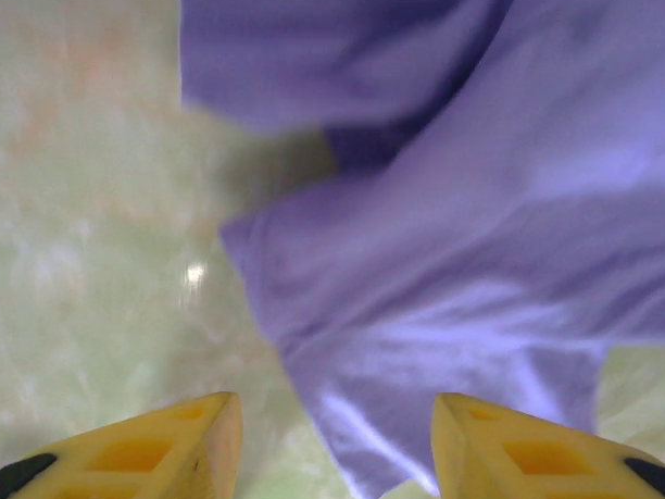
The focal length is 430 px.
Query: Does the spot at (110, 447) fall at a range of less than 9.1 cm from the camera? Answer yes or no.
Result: Yes.
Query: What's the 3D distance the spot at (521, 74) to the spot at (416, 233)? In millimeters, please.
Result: 82 mm
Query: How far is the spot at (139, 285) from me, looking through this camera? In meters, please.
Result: That's 0.21 m.
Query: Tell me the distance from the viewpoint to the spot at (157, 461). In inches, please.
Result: The spot at (157, 461) sits about 3 in away.
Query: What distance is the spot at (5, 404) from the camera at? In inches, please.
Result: It's 9 in away.
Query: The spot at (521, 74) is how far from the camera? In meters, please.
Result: About 0.18 m.
